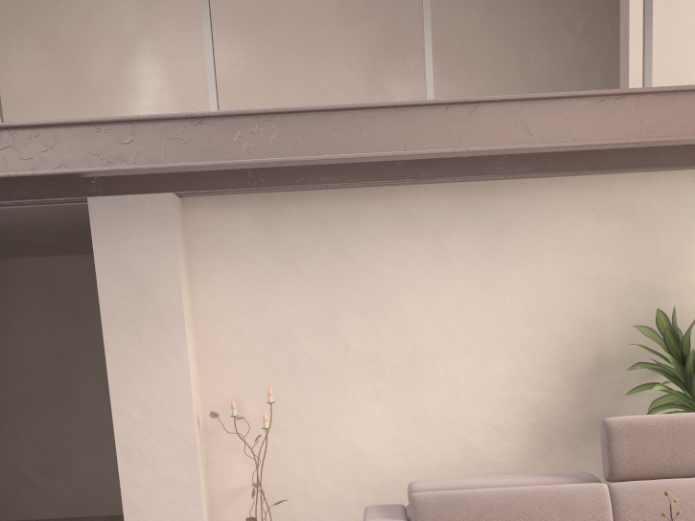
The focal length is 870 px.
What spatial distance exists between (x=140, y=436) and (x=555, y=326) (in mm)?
2126

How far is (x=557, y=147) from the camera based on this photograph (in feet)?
12.2

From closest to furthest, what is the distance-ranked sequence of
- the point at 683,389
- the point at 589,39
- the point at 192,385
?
the point at 683,389
the point at 192,385
the point at 589,39

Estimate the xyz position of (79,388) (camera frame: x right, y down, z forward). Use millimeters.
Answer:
(-2097, 981, 6862)

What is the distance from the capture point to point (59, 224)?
5201 millimetres

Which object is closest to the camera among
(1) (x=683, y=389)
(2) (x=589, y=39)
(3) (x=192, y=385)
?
(1) (x=683, y=389)

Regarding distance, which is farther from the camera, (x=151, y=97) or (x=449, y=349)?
(x=151, y=97)

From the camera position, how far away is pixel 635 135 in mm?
3732

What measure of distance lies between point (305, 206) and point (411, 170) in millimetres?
540

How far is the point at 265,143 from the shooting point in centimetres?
378

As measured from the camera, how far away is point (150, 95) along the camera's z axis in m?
6.40

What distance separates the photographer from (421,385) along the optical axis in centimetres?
439

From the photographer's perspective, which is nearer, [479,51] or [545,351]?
[545,351]

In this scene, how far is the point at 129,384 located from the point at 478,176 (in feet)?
6.41

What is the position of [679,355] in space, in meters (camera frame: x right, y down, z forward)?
(1.53, 0.42, 3.99)

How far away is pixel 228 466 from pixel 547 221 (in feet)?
6.58

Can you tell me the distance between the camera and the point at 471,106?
3.76 m

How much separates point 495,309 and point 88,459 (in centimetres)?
391

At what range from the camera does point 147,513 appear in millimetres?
4202

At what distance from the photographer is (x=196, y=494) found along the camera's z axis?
4.20 m

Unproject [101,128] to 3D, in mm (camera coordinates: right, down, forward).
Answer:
(-984, -498, 3809)

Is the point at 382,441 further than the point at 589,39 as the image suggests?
No

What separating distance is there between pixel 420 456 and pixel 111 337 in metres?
1.62
